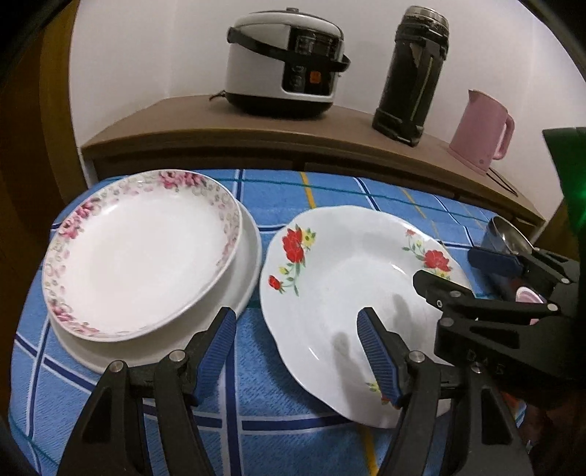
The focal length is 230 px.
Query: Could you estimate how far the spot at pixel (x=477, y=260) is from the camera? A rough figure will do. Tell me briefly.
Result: 22 centimeters from the camera.
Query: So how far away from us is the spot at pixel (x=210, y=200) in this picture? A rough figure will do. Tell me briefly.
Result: Approximately 19 centimeters.
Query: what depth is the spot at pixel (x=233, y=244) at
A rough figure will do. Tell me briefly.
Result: Estimated at 14 centimeters.
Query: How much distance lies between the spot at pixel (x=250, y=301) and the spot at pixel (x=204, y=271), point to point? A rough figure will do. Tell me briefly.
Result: About 4 centimeters apart.
